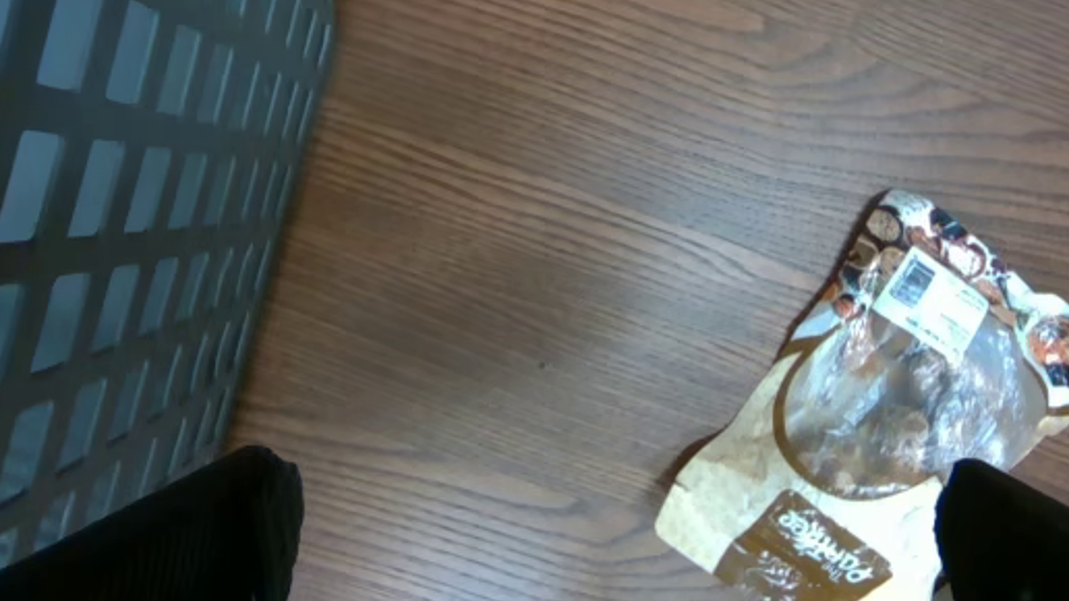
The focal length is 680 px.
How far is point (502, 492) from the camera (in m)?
0.37
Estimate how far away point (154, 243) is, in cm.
22.0
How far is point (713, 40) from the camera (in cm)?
36.5
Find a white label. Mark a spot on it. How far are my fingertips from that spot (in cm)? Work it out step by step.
Where the fingertips would meet: at (607, 489), depth ≈ 9.5 cm
White label: at (931, 303), depth ≈ 34.6 cm
Ahead = object depth − fingertip depth = 34.6 − 9.5 = 25.1 cm
Right of the fingertips ≈ 16.4 cm
Down from the fingertips ≈ -0.7 cm
Straight-line distance = √(ahead² + right² + down²) = √(25.1² + 16.4² + (-0.7)²) = 30.0 cm
